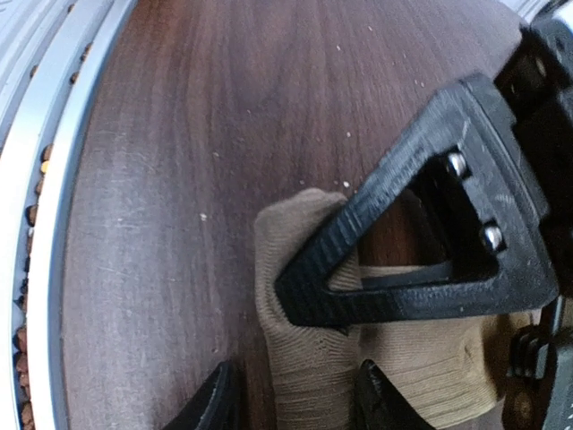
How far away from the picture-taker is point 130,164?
4.42 inches

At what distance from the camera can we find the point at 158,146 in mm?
118

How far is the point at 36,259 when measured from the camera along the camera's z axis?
0.09 m

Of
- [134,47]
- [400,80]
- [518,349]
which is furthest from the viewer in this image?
[400,80]

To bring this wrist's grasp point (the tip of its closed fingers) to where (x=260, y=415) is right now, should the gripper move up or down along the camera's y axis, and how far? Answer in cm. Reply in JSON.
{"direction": "down", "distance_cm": 1.9}

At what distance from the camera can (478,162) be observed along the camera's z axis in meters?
0.07

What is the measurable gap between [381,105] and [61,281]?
0.18 metres

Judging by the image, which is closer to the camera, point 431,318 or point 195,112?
point 431,318

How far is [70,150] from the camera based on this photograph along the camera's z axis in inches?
4.16

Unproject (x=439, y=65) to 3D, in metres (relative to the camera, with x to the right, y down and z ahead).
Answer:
(0.119, -0.118, 0.204)

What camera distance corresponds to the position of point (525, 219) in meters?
0.06

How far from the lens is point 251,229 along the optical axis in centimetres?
11.8

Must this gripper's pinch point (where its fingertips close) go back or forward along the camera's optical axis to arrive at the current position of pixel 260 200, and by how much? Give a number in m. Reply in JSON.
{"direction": "forward", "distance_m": 0.031}

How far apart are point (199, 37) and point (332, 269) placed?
0.474ft

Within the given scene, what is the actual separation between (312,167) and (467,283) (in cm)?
8.5

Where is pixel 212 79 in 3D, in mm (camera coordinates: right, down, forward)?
(-39, -66, 138)

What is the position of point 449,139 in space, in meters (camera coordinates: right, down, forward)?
(0.041, -0.019, 0.069)

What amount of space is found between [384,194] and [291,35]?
138 millimetres

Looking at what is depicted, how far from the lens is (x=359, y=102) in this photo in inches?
6.25

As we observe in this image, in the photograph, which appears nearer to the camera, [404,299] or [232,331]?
[404,299]

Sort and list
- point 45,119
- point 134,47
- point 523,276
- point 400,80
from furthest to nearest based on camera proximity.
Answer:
1. point 400,80
2. point 134,47
3. point 45,119
4. point 523,276

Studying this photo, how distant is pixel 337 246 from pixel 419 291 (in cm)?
2.6

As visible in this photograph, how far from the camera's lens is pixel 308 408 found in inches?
3.40

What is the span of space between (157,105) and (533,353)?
183 mm

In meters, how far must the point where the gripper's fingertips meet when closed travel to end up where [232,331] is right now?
0.03

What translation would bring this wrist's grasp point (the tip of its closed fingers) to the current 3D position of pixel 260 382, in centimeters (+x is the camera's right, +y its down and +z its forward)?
(-1.3, 0.7, 0.6)
